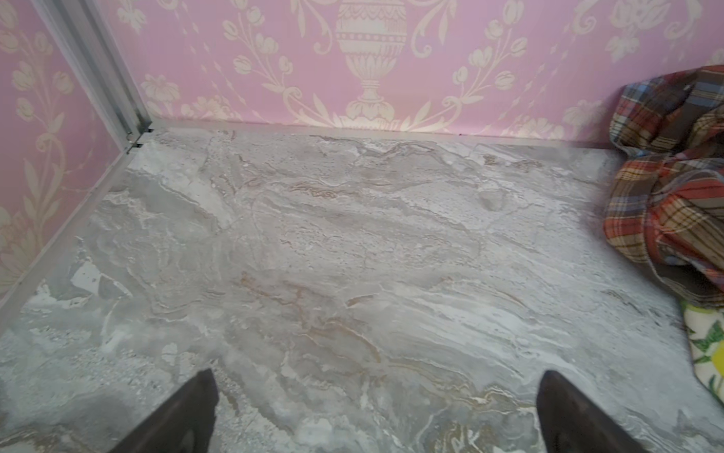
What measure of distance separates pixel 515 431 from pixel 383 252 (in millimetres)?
161

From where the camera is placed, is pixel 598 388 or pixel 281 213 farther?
pixel 281 213

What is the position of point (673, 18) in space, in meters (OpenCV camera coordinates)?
(0.332, -0.206, 0.333)

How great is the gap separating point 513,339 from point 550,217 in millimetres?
142

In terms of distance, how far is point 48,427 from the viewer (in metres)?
0.249

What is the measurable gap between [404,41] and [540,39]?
152 mm

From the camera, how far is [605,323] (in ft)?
0.938

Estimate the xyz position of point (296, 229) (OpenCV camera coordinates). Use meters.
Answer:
(-0.064, 0.001, 0.347)

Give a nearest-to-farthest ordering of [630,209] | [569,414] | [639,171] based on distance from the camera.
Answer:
[569,414] < [630,209] < [639,171]

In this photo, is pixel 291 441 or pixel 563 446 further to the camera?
pixel 291 441

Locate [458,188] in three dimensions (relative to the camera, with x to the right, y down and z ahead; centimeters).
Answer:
(10.9, -4.1, 38.0)

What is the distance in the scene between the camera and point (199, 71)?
1.407ft

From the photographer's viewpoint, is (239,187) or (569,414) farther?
(239,187)

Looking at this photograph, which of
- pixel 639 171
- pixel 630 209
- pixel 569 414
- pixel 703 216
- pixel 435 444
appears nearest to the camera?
pixel 569 414

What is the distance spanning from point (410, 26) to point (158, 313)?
14.04 inches

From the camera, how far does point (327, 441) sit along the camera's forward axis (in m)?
0.242

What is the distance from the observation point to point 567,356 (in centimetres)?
27.1

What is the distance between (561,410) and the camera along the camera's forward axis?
0.282 feet

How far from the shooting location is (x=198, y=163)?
40.3 cm

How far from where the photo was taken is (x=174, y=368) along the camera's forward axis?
271mm

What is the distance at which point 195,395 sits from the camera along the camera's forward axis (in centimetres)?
8.9

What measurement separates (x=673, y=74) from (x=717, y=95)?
59mm

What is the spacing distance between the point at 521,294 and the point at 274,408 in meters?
0.215
